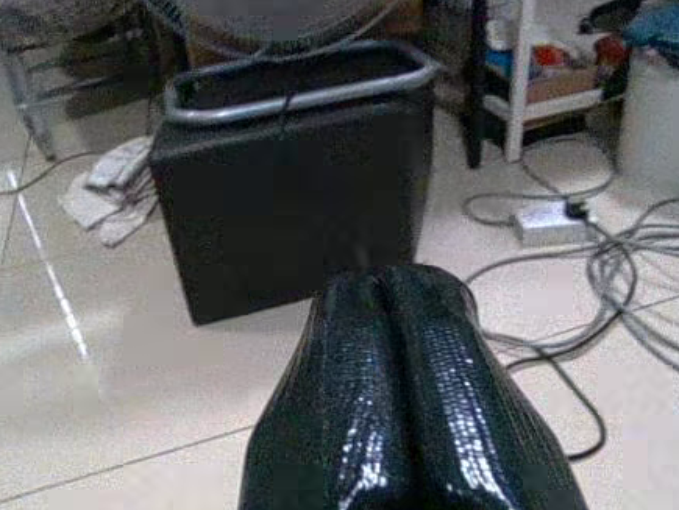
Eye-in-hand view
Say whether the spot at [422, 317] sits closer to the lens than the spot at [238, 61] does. Yes
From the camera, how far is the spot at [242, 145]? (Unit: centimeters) 88
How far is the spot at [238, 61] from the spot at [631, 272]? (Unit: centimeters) 73
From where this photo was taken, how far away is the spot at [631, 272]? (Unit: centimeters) 108
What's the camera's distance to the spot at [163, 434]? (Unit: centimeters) 87
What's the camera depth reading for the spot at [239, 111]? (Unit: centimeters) 89
